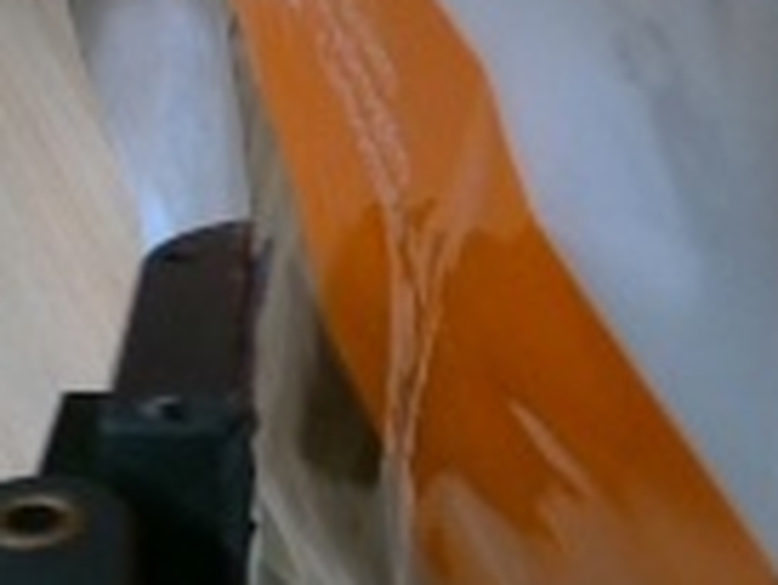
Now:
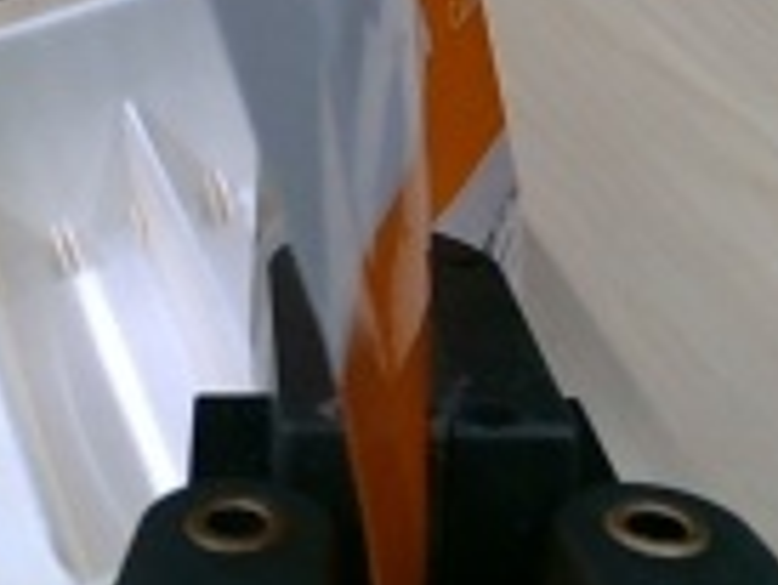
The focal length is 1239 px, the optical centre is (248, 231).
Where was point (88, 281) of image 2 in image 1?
out of view
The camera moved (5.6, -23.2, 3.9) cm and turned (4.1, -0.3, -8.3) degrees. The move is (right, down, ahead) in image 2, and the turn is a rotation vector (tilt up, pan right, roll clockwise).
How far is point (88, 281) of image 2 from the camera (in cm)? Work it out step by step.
Same point in image 1: out of view, so can't triangulate
Estimated depth: about 38.3 cm
